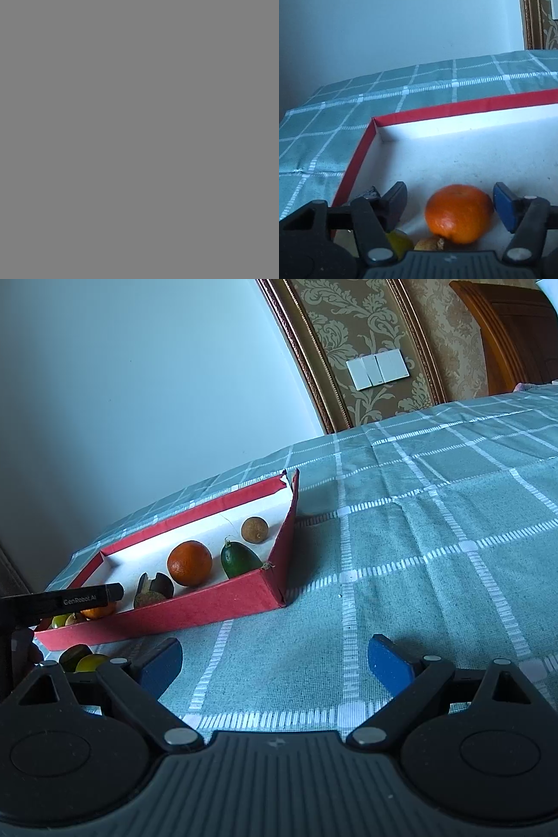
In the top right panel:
Query: Does a 4 inches opening suffice to grasp the orange located at (459, 213) across its width?
A) No
B) Yes
Result: B
Query: The orange located at (459, 213) to the yellow-green fruit located at (397, 240), how far?
A) 0.4 inches
B) 3.4 inches
C) 0.8 inches
D) 1.6 inches
Result: D
Query: The orange located at (459, 213) vs the red-walled box located at (424, 113), which is nearer the lens?
A) the red-walled box
B) the orange
Result: B
